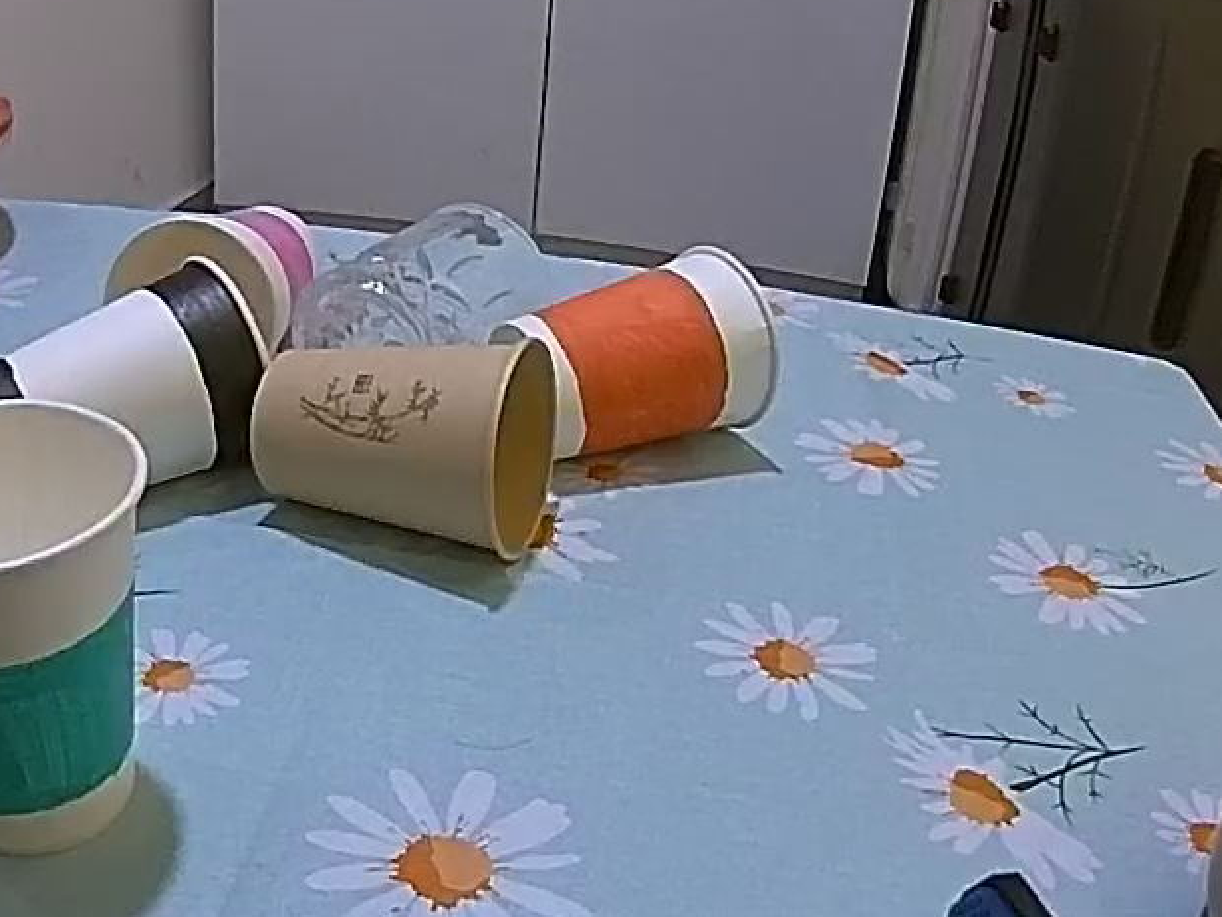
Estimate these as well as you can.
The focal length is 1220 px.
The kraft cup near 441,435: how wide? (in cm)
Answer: 5.6 cm.
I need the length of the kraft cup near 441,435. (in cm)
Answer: 10.0 cm.
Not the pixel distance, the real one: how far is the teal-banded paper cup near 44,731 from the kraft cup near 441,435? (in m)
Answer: 0.157 m.
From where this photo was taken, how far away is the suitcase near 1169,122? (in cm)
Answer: 101.1 cm.
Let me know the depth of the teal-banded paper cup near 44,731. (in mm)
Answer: 259 mm.
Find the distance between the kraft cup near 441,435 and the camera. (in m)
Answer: 0.365 m.
